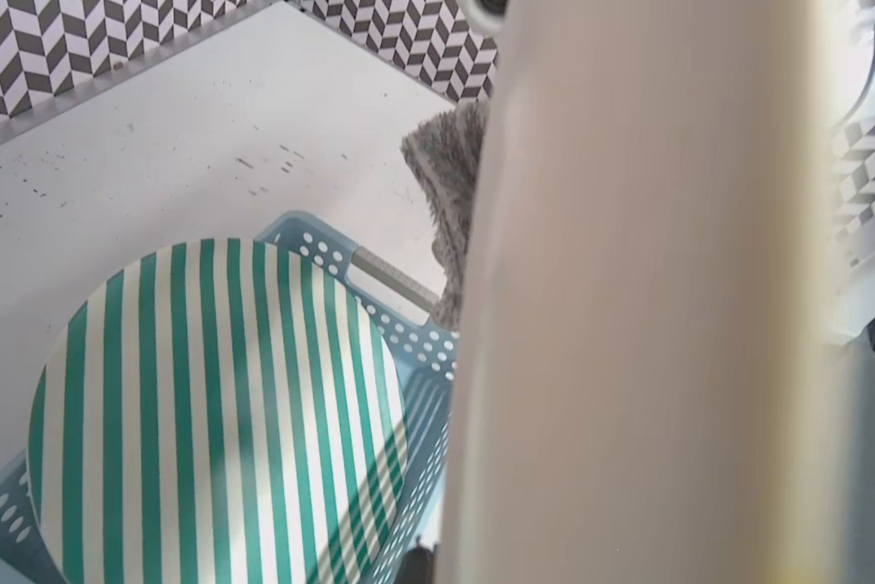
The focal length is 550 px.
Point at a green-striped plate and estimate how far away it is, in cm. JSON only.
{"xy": [215, 443], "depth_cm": 34.8}
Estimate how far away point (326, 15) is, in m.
0.840
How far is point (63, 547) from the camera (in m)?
0.288
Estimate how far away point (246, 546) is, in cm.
33.9
